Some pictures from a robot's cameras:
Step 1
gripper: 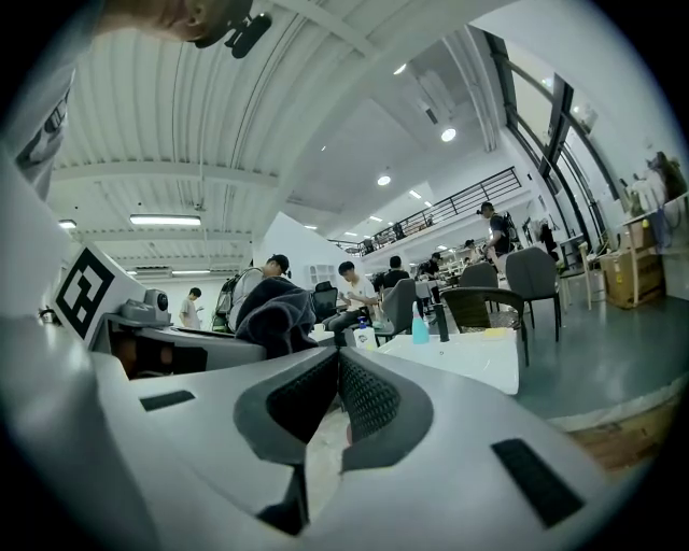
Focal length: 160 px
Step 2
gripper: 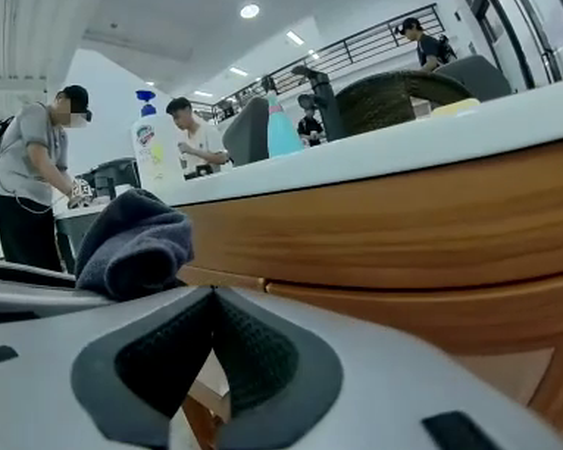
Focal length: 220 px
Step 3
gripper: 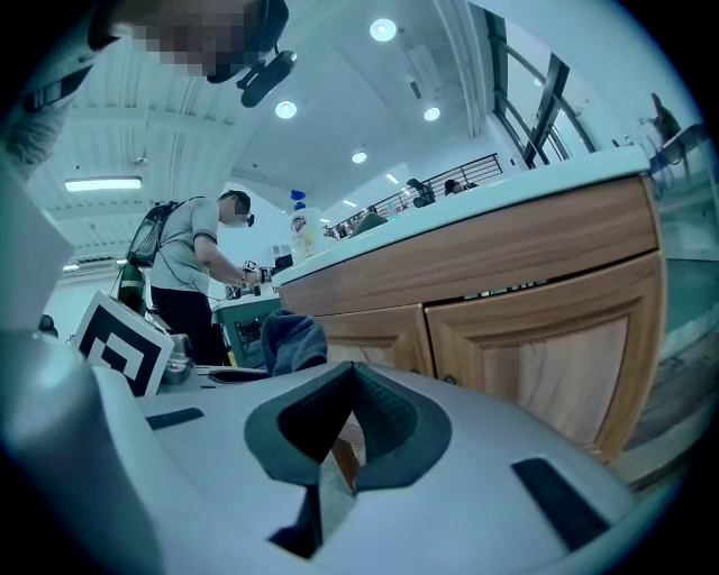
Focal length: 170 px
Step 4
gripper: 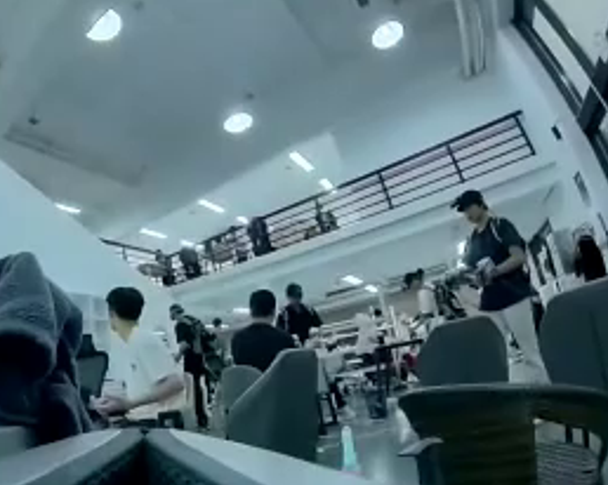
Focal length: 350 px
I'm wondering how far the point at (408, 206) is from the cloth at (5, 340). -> Going straight from the cloth at (5, 340) to the point at (408, 206) covers 20.8 feet.
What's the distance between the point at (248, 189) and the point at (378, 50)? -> The point at (248, 189) and the point at (378, 50) are 10.7 feet apart.
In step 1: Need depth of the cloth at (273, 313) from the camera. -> The cloth at (273, 313) sits 0.4 feet from the camera.
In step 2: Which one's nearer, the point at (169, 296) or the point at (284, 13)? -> Of the point at (169, 296) and the point at (284, 13), the shallower in depth is the point at (169, 296).
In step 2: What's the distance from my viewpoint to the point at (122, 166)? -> The z-distance from the camera to the point at (122, 166) is 7.1 feet.
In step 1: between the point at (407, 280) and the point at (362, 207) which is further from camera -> Comparing the point at (407, 280) with the point at (362, 207), the object at greater depth is the point at (362, 207).
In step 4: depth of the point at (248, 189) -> Along the camera's viewing axis, the point at (248, 189) is 22.5 feet out.
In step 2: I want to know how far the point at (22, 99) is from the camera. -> The distance from the camera to the point at (22, 99) comes out to 5.3 feet.
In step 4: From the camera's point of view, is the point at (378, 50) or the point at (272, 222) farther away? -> Of the point at (272, 222) and the point at (378, 50), the one farther from the camera is the point at (272, 222).
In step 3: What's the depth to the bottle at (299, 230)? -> The camera sees the bottle at (299, 230) at a depth of 1.2 feet.
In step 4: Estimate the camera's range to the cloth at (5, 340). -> The z-distance from the camera to the cloth at (5, 340) is 0.3 feet.
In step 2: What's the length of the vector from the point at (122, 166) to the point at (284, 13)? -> The direct distance between the point at (122, 166) and the point at (284, 13) works out to 17.8 feet.
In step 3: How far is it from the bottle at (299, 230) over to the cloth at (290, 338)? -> As the crow flies, the bottle at (299, 230) to the cloth at (290, 338) is 0.9 feet.
